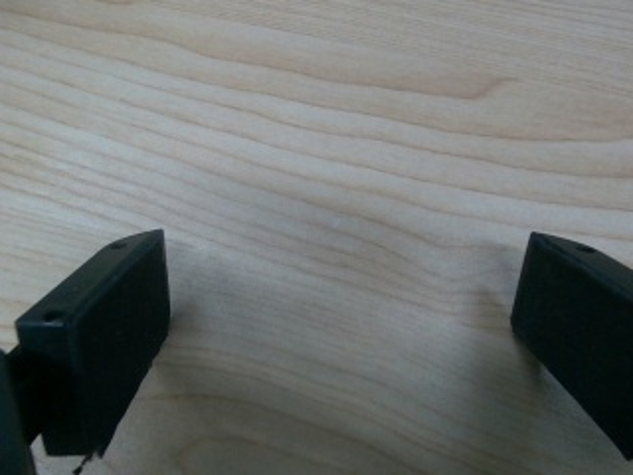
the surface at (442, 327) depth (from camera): 105 mm
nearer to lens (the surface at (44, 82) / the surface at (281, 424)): the surface at (281, 424)
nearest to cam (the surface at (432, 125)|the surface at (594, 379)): the surface at (594, 379)
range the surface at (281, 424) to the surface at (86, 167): 89 mm
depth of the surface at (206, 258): 109 mm
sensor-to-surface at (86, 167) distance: 121 mm
